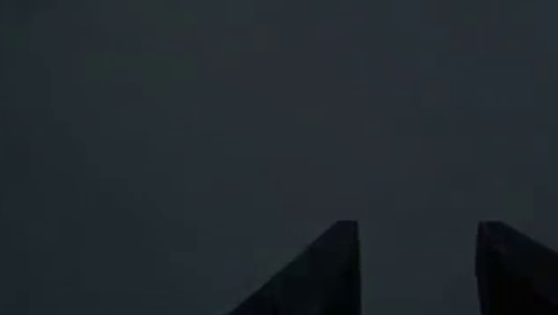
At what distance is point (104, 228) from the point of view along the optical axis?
0.928 feet

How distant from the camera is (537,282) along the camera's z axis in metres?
0.07

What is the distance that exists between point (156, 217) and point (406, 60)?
133 mm

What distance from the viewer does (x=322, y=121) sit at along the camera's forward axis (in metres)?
0.25

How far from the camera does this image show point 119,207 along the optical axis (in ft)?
0.93

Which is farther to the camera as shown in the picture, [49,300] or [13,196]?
[13,196]

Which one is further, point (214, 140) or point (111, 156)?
point (111, 156)

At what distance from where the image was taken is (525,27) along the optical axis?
8.67 inches

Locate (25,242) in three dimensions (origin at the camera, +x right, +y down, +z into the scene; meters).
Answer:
(-0.123, 0.042, 0.303)

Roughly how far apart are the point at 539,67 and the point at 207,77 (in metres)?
0.16

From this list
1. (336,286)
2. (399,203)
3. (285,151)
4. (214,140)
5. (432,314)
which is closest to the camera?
(336,286)

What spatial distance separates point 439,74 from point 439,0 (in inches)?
1.50

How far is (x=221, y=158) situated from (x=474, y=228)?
12.0 cm

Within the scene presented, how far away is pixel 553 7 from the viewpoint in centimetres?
21.8

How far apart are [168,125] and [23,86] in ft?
0.38

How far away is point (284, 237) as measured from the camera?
0.24 metres

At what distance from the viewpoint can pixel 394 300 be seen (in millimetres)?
203

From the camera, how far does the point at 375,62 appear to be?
24.8cm

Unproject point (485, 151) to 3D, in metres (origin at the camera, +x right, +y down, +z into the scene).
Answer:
(0.079, -0.002, 0.209)

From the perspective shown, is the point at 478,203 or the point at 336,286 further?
the point at 478,203

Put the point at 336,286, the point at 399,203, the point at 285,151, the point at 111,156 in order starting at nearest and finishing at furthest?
the point at 336,286 < the point at 399,203 < the point at 285,151 < the point at 111,156

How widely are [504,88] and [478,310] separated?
0.285ft

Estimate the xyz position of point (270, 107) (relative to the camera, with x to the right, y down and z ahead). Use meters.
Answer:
(-0.003, -0.023, 0.265)
